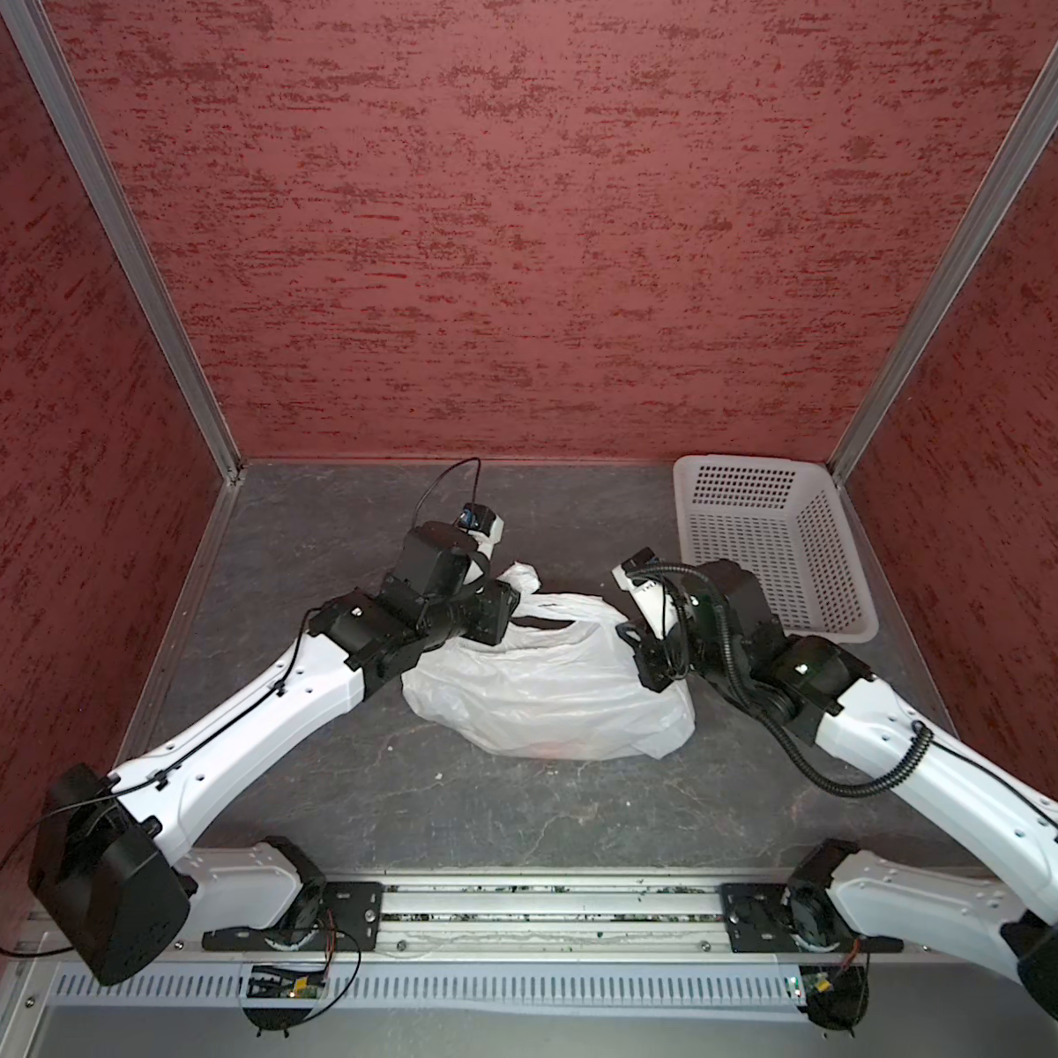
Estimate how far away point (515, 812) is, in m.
0.835
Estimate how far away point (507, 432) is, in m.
1.217
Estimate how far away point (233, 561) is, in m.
1.093
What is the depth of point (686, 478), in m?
1.109
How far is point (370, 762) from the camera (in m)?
0.875
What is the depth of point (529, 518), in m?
1.160
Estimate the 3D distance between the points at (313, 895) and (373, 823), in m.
0.167
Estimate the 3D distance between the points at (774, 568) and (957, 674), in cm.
29.8
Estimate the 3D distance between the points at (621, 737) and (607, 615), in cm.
16.0
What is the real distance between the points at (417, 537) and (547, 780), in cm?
45.5
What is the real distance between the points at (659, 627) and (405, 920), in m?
0.469
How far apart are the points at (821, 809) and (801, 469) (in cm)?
55.1
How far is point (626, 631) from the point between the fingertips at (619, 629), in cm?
2.6
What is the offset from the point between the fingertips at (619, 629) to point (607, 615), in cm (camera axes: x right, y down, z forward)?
-1.6, -1.9, -1.2
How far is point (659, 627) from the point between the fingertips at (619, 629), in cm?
11.2
